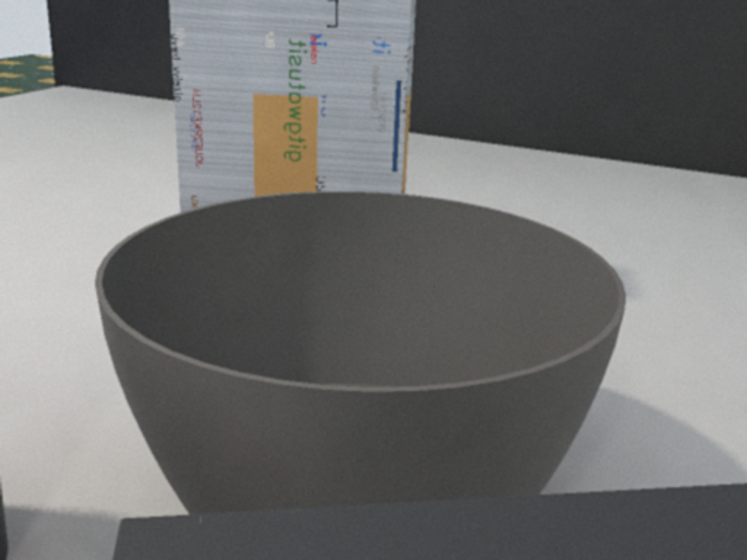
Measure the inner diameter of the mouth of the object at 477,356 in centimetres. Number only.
15.4
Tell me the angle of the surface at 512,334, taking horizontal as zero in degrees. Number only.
73
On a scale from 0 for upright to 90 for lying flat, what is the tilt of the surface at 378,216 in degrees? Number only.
6
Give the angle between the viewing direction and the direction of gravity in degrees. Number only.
68
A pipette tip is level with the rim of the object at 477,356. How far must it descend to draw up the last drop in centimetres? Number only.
7.3
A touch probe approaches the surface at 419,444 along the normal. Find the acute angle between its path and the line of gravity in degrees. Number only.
80
